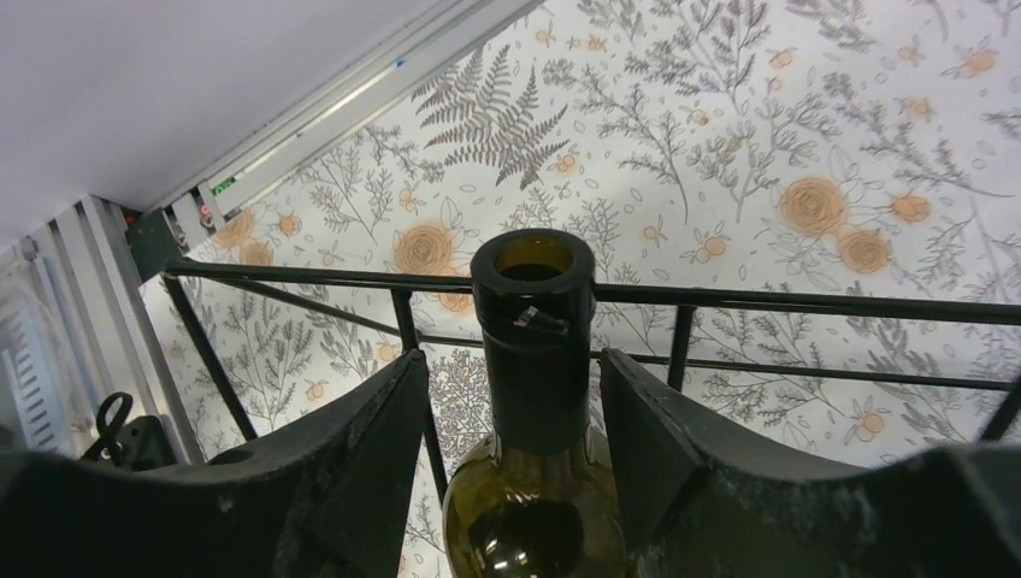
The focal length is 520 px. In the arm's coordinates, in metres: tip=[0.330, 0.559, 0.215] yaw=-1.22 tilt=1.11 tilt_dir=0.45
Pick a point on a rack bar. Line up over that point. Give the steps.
Rack bar: at (782, 304)
Where the gripper would land: (512, 358)
Error right in the picture ≈ 0.072 m
Error up in the picture ≈ 0.012 m
Picture right, in the arm's axes = (cos(yaw), sin(yaw)) = (cos(-1.22), sin(-1.22)) = (0.344, -0.939)
Picture up, in the arm's axes = (-sin(yaw), cos(yaw)) = (0.939, 0.344)
Move = error right × picture right + error up × picture up = 0.072 × (0.344, -0.939) + 0.012 × (0.939, 0.344) = (0.036, -0.063) m
Target = tip + move = (0.330, 0.559) + (0.036, -0.063) = (0.366, 0.496) m
Distance to move = √(0.036² + (-0.063)²) = 0.073 m
Already lined up (within 0.02 m)? 0.073 ≥ 0.02, so no
